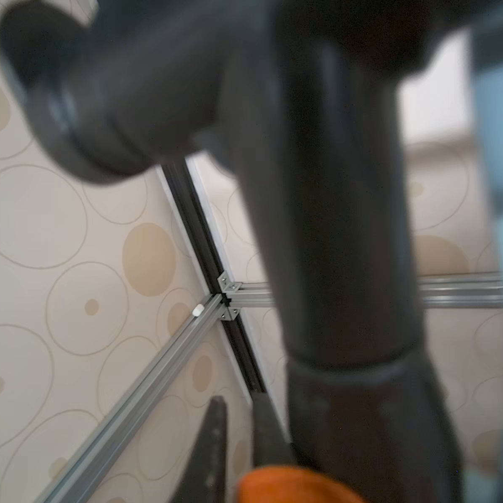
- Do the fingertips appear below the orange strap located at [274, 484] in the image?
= no
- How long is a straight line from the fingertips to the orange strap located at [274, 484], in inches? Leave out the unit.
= 1.4
